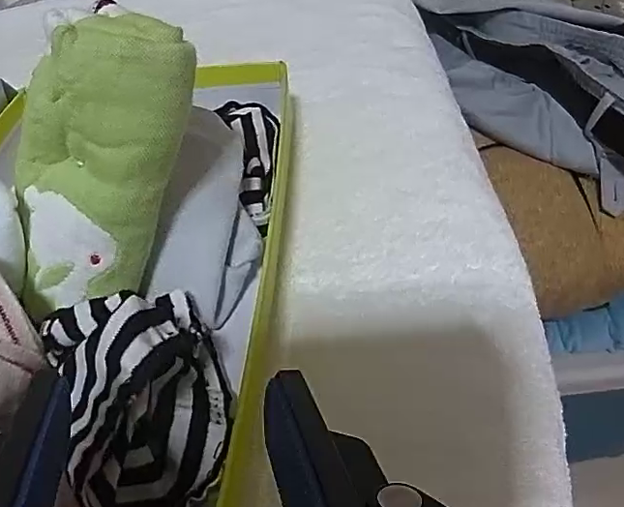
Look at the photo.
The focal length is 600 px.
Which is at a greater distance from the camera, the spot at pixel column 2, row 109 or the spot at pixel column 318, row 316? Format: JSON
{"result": "spot at pixel column 2, row 109"}
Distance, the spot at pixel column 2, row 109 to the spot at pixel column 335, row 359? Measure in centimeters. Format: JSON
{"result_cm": 22.3}
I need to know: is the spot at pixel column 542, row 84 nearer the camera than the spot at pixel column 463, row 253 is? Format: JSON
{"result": false}
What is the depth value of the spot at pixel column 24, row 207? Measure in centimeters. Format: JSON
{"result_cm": 17.9}
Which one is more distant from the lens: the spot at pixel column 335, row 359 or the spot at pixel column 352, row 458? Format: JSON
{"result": "spot at pixel column 335, row 359"}
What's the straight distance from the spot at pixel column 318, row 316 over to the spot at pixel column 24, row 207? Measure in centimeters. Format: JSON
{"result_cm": 11.0}
